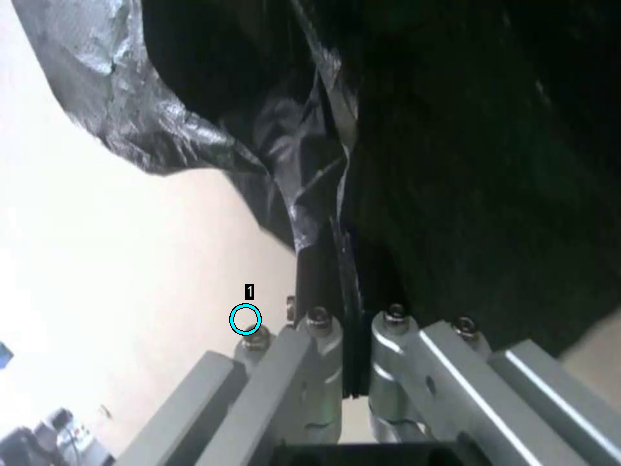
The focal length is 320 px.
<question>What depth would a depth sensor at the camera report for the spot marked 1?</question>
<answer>44.3 cm</answer>
